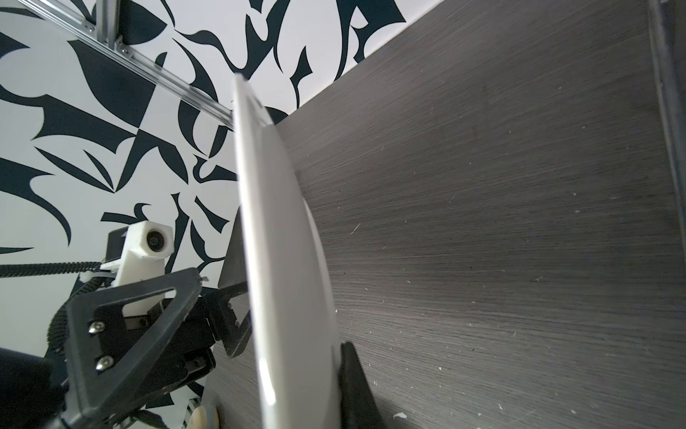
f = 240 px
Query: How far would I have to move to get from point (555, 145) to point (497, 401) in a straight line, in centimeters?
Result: 21.5
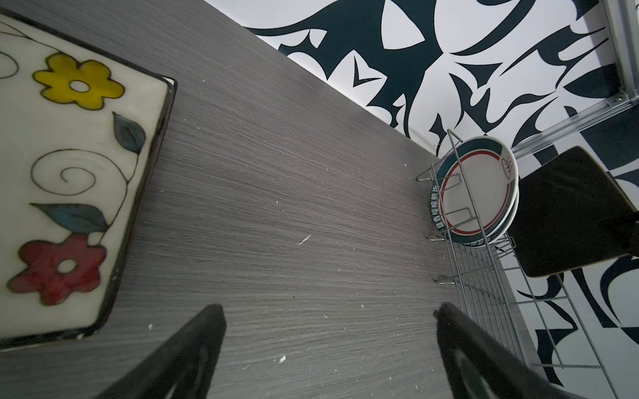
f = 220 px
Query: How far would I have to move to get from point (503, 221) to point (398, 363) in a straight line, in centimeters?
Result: 26.5
